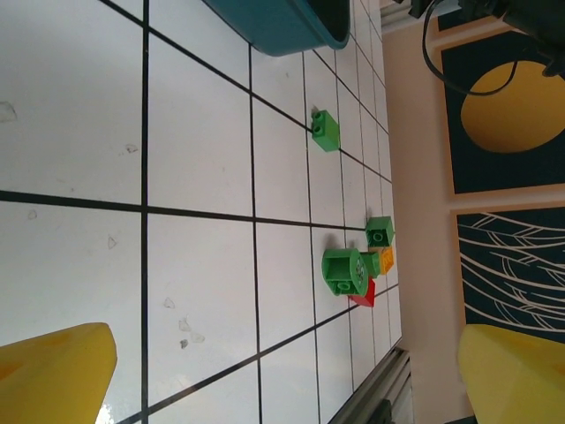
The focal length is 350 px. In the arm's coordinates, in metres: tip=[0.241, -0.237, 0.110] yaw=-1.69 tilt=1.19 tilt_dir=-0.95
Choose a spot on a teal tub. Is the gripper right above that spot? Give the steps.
Teal tub: at (279, 26)
Where the gripper would land: (68, 323)
Error right in the picture ≈ 0.095 m
Error up in the picture ≈ 0.192 m
Picture right, in the arm's axes = (cos(yaw), sin(yaw)) = (cos(-1.69), sin(-1.69)) = (-0.119, -0.993)
Picture up, in the arm's axes = (-sin(yaw), cos(yaw)) = (0.993, -0.119)
Move = error right * picture right + error up * picture up = 0.095 * (-0.119, -0.993) + 0.192 * (0.993, -0.119) = (0.179, -0.117) m
Goal = tip + move = (0.241, -0.237) + (0.179, -0.117) = (0.420, -0.354) m
Length of the move = sqrt(0.179^2 + (-0.117)^2) = 0.214 m
Lined up (within 0.02 m)? 0.214 >= 0.02, so no
